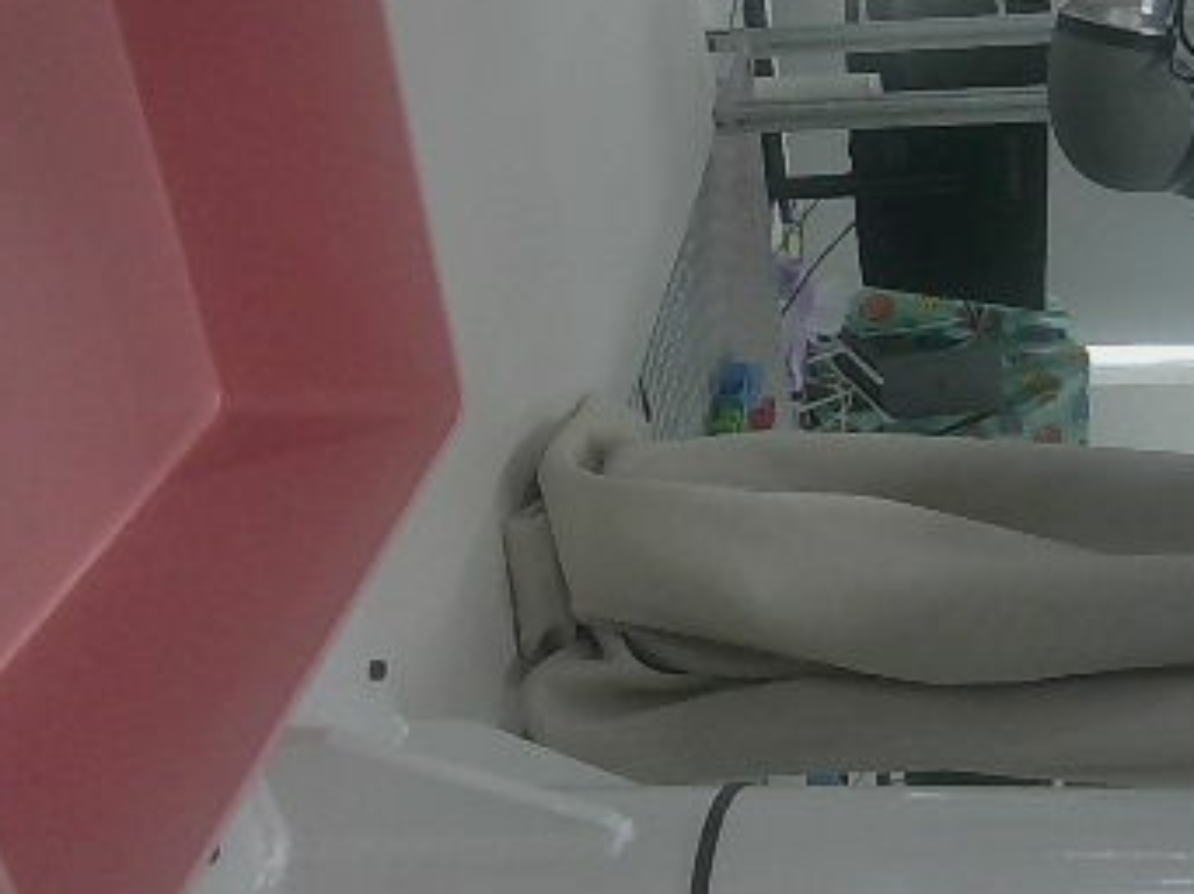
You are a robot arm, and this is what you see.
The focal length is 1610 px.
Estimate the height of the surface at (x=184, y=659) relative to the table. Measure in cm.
5.8
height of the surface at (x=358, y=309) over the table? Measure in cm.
6.6
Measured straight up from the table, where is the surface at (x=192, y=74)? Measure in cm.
2.5
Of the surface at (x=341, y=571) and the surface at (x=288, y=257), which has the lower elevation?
surface at (x=288, y=257)
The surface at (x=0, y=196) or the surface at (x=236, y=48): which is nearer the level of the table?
surface at (x=0, y=196)
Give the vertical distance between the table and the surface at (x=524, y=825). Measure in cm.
11.8
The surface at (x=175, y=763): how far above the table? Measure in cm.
7.8
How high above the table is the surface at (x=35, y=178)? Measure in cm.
0.0
